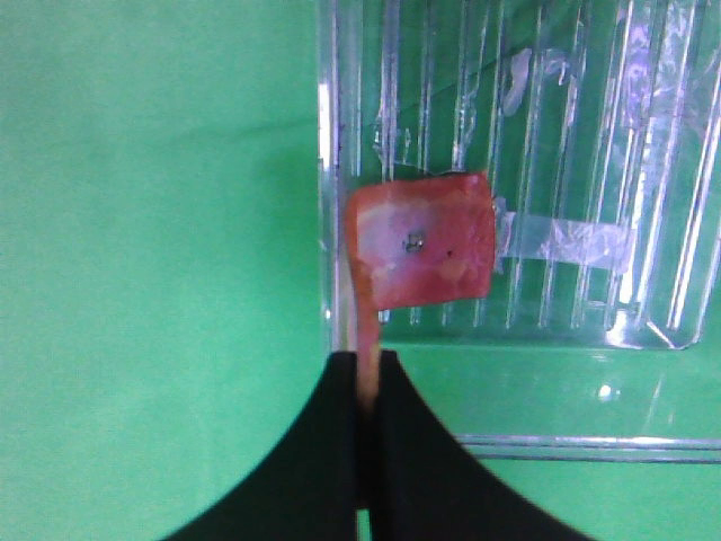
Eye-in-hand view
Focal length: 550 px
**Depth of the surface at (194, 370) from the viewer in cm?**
20.4

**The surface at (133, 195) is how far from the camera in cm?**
18.2

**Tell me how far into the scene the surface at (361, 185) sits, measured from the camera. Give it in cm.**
17.8

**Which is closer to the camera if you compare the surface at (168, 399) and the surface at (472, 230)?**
surface at (472, 230)

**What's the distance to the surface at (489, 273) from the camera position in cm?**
18.2

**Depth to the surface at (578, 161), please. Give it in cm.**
17.5

